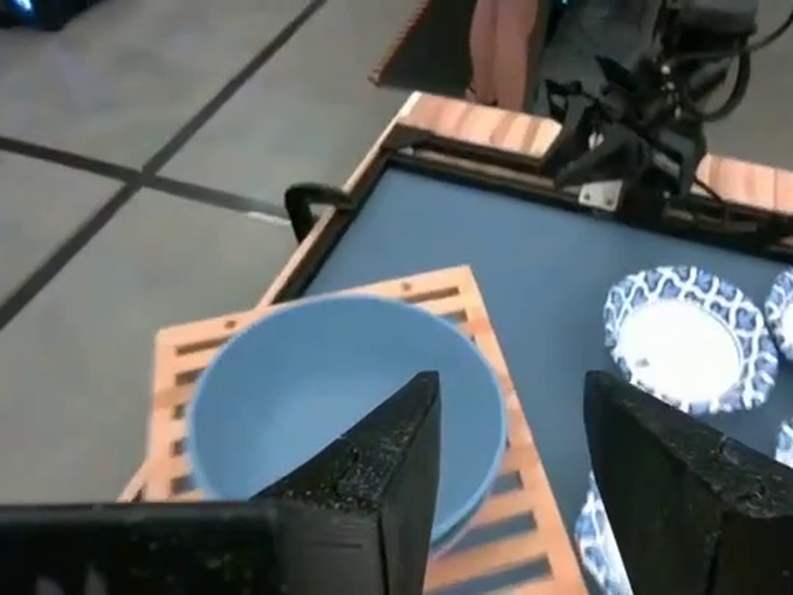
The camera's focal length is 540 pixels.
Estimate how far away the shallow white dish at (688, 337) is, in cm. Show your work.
True size ≈ 18.8 cm
Edge pixels: (607, 300), (773, 377)
Apparent size = √((773 - 607)² + (377 - 300)²) = 183 px
Distance = focal length × true size / apparent size = 540 × 18.8 / 183 = 55.5 cm
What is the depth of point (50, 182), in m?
1.89
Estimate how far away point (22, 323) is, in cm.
151.9
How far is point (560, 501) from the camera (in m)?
0.51
